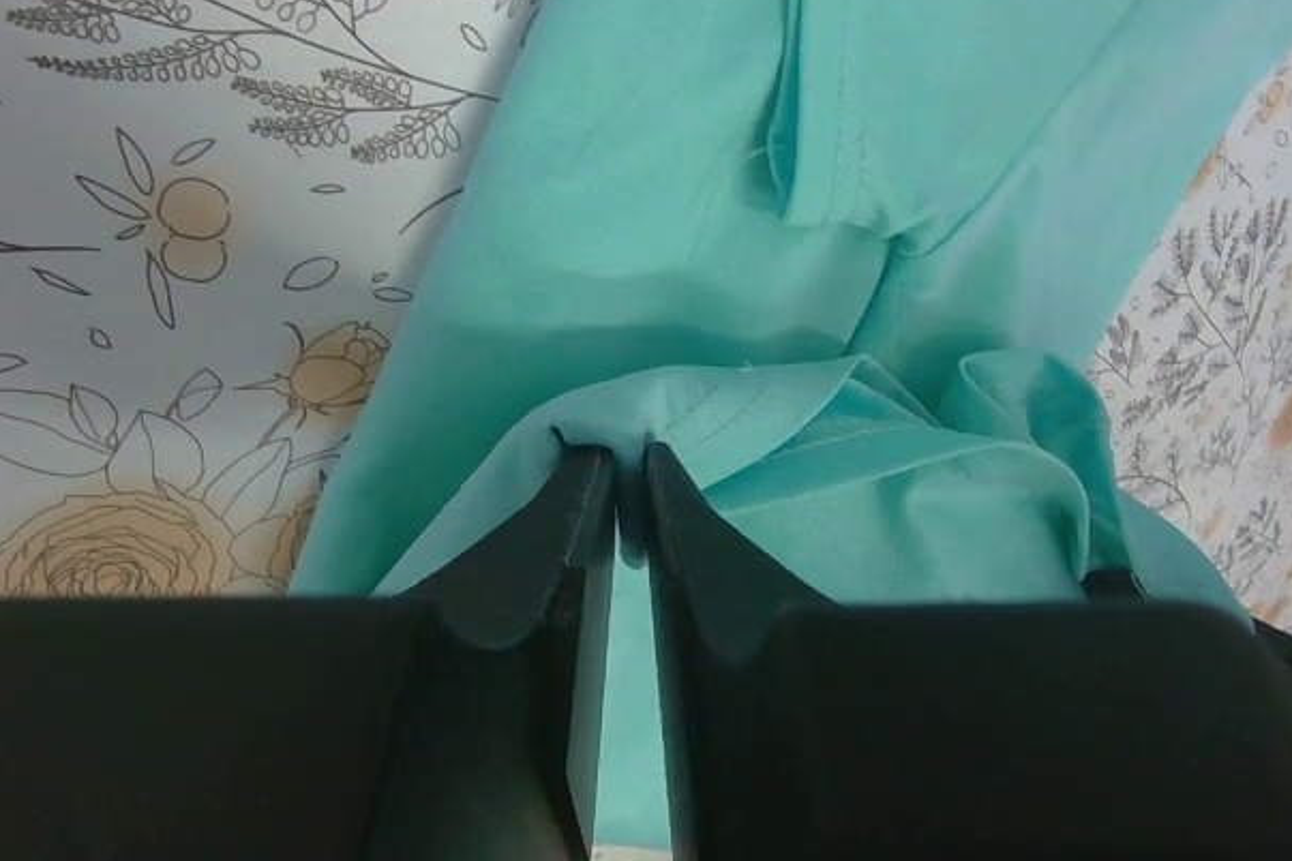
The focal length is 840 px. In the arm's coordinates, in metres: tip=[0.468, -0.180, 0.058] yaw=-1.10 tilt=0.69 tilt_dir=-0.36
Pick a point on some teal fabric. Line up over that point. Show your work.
Teal fabric: at (928, 112)
Spot straight below the gripper: (624, 456)
Gap right in the image ~ 0.084 m
Gap up in the image ~ 0.052 m
Image right, in the arm's axes = (cos(yaw), sin(yaw)) = (cos(-1.10), sin(-1.10)) = (0.454, -0.891)
Image up, in the arm's axes = (-sin(yaw), cos(yaw)) = (0.891, 0.454)
Move = gap right * image right + gap up * image up = 0.084 * (0.454, -0.891) + 0.052 * (0.891, 0.454) = (0.084, -0.051) m
Target = tip + move = (0.468, -0.180) + (0.084, -0.051) = (0.552, -0.231) m
Distance to move = sqrt(0.084**2 + (-0.051)**2) = 0.098 m
Lined up already (within 0.02 m)? 0.098 >= 0.02, so no
